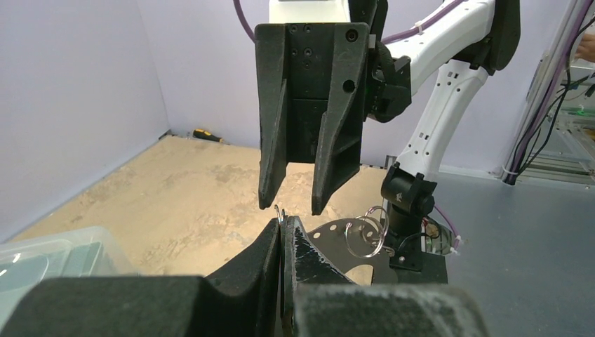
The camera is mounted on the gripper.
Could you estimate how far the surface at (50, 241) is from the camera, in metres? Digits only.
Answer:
0.309
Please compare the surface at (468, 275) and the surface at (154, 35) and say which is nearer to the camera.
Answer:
surface at (468, 275)
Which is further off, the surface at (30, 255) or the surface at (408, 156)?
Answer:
surface at (408, 156)
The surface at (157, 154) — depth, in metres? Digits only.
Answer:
0.890
